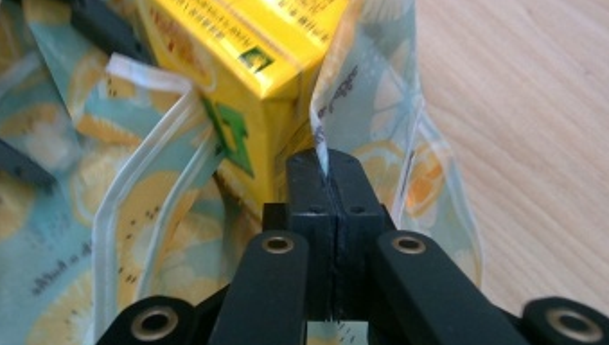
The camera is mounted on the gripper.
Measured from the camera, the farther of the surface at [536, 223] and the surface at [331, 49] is the surface at [536, 223].
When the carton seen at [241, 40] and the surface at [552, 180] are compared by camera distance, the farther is the surface at [552, 180].
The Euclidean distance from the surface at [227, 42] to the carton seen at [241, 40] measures 0.4 centimetres.
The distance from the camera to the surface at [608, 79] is 23.5 centimetres.
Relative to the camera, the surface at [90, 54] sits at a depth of 17.7 centimetres.
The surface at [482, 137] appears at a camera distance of 21.3 centimetres.
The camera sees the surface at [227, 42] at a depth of 9.2 centimetres.
